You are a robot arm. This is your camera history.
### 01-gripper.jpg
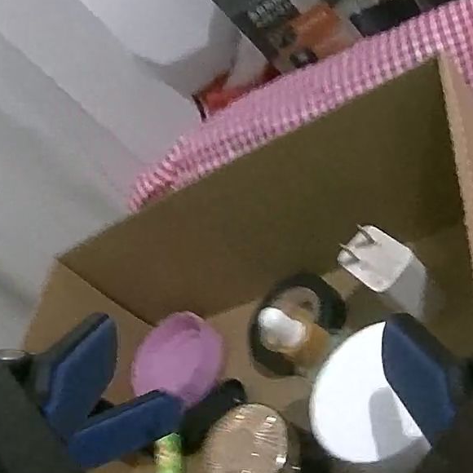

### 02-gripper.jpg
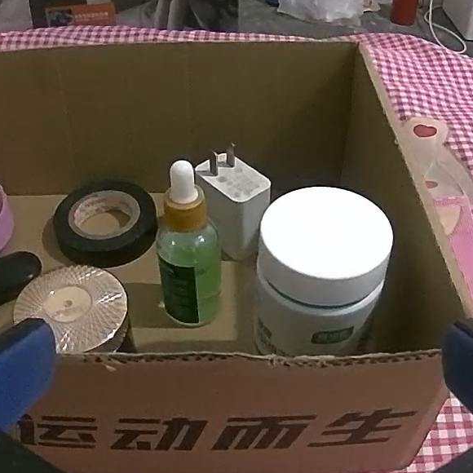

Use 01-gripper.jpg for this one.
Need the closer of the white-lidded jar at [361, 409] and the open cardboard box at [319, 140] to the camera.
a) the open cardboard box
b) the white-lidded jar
b
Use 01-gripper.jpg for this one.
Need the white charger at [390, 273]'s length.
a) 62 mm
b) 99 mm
a
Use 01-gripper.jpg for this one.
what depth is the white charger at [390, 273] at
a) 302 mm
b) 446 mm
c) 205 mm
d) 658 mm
a
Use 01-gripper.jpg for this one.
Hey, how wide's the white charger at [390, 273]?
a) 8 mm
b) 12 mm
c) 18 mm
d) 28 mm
d
